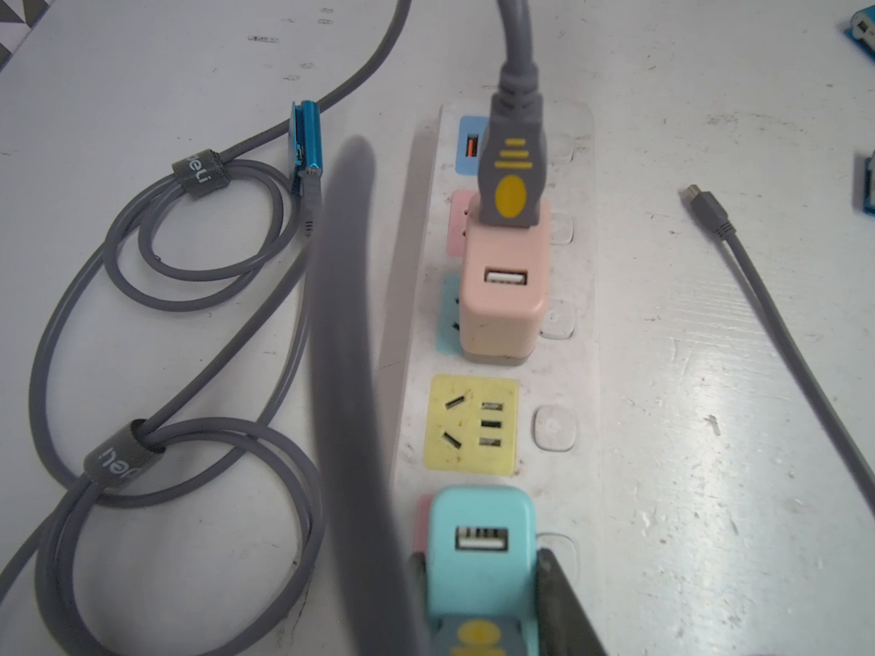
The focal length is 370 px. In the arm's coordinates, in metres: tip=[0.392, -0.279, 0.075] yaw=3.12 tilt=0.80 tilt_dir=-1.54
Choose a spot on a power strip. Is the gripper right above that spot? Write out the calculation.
Power strip: at (581, 369)
Spot straight below the gripper: (472, 532)
Gap right in the picture ~ 0.045 m
Gap up in the picture ~ 0.057 m
Picture right, in the arm's axes = (cos(yaw), sin(yaw)) = (cos(3.12), sin(3.12)) = (-1.000, 0.022)
Picture up, in the arm's axes = (-sin(yaw), cos(yaw)) = (-0.022, -1.000)
Move = gap right * picture right + gap up * picture up = 0.045 * (-1.000, 0.022) + 0.057 * (-0.022, -1.000) = (-0.046, -0.056) m
Goal = tip + move = (0.392, -0.279) + (-0.046, -0.056) = (0.346, -0.335) m
Distance to move = sqrt((-0.046)**2 + (-0.056)**2) = 0.072 m
Lined up (within 0.02 m)? 0.072 >= 0.02, so no
